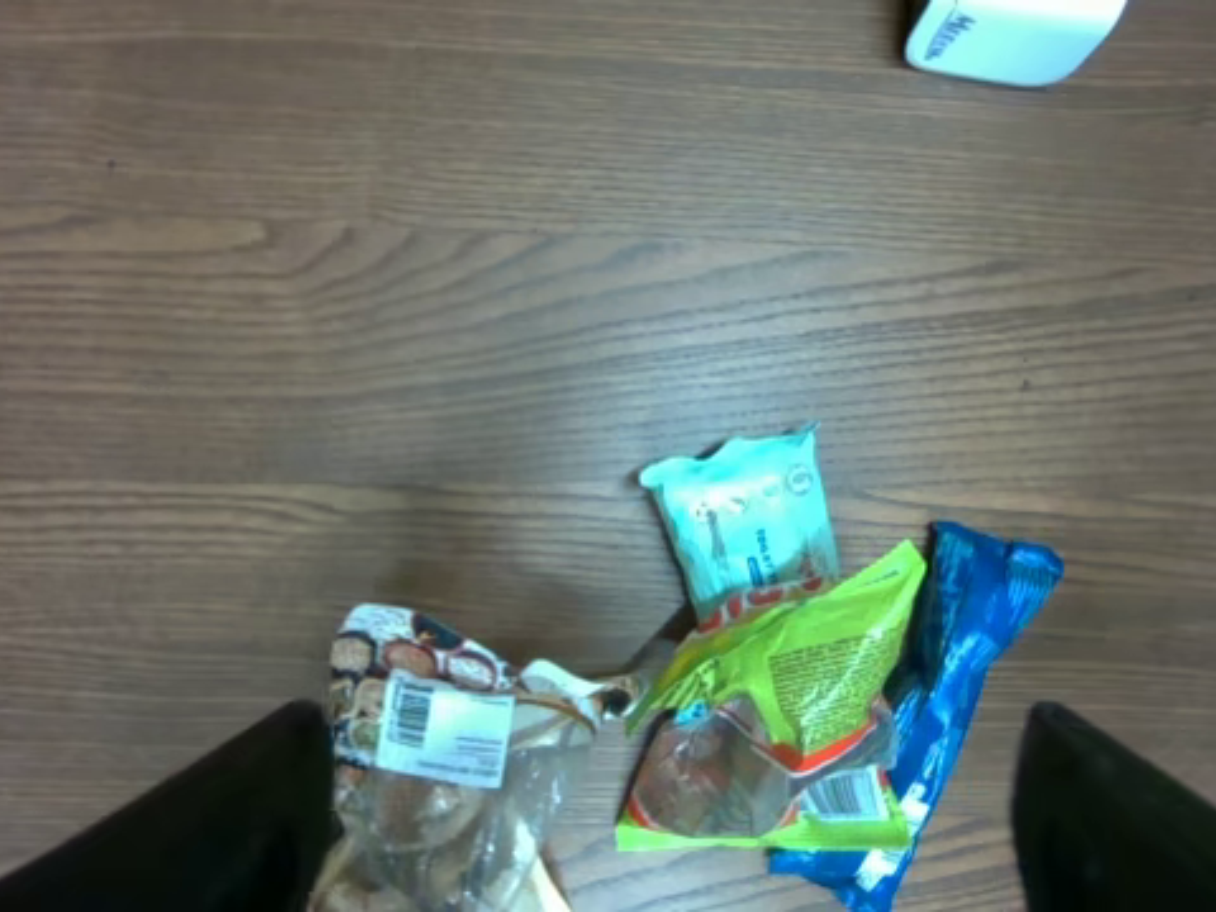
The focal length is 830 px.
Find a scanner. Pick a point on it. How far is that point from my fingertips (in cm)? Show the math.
Where the fingertips would meet: at (654, 750), depth ≈ 9.5 cm
Scanner: at (1012, 39), depth ≈ 38.7 cm
Ahead = object depth − fingertip depth = 38.7 − 9.5 = 29.2 cm
Right of the fingertips ≈ 16.7 cm
Down from the fingertips ≈ -23.3 cm
Total distance = √(ahead² + right² + down²) = √(29.2² + 16.7² + (-23.3)²) = 40.9 cm
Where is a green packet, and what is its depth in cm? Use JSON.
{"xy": [786, 697], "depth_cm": 31.7}
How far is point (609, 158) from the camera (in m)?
0.400
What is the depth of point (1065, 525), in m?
0.422
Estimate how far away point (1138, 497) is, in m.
0.428
